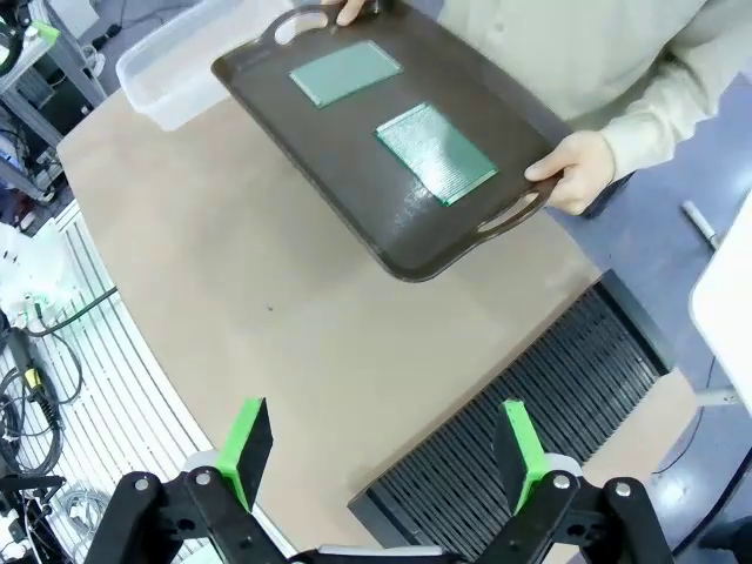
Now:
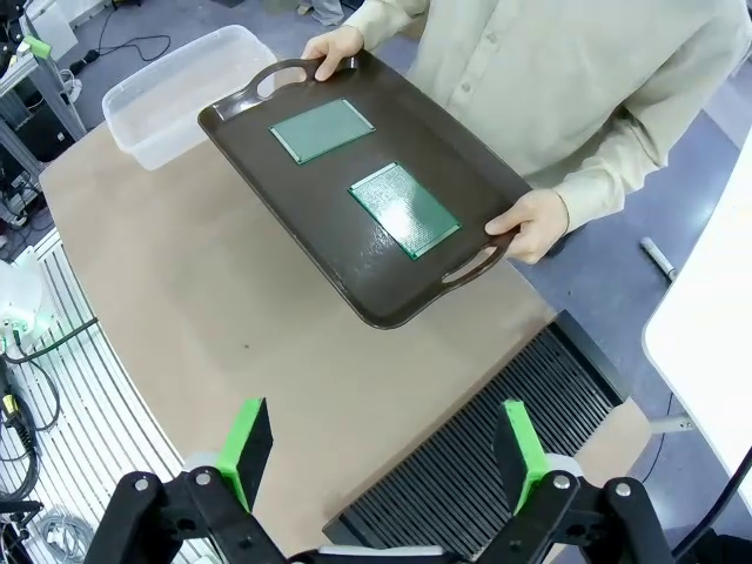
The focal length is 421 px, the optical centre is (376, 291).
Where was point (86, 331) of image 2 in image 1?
[107, 300]
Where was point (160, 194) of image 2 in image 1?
[179, 155]
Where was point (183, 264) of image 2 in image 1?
[203, 226]
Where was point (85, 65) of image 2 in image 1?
[107, 39]
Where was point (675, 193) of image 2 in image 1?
[716, 156]
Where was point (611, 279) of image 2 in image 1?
[653, 243]
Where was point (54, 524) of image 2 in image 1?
[77, 499]
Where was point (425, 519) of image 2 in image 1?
[458, 495]
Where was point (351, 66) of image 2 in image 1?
[376, 10]
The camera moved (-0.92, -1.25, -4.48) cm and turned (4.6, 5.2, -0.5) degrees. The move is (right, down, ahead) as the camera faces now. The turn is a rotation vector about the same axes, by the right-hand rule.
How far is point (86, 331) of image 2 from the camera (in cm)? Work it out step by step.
Match in image 1: (107, 300)
Lens distortion: too large to triangulate
Depth by eye ≈ 72.1 cm
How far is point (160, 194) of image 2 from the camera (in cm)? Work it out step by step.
Match in image 1: (179, 155)
Lens distortion: too large to triangulate
Depth by eye ≈ 68.2 cm
